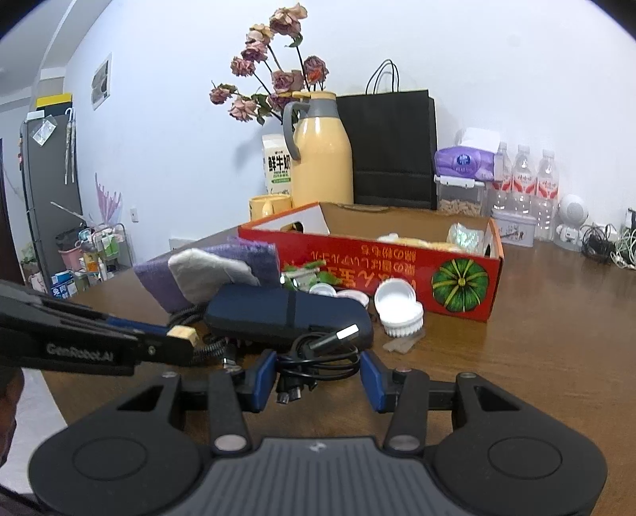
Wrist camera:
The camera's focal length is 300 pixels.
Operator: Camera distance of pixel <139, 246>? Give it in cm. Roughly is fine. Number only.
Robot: 155
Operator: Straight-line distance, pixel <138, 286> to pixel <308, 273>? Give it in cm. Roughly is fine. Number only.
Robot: 29
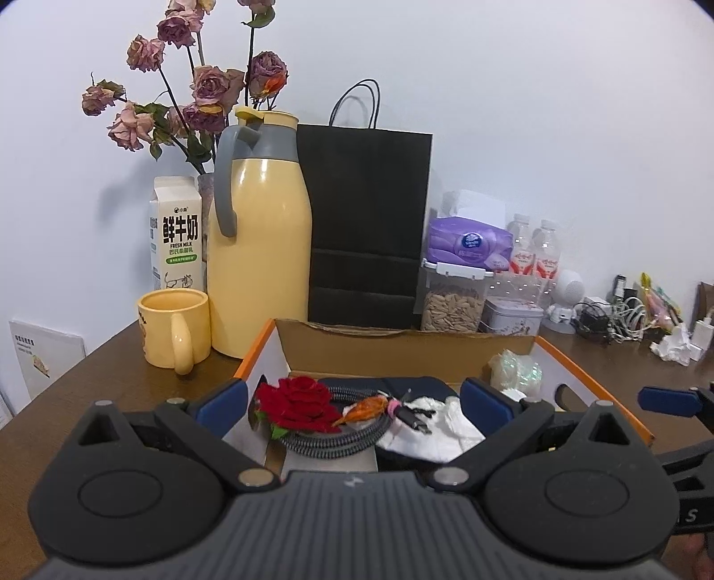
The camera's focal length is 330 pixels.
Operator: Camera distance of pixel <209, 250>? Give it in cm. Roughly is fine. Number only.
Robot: 39
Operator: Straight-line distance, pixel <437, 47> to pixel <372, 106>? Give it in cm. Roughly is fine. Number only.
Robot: 20
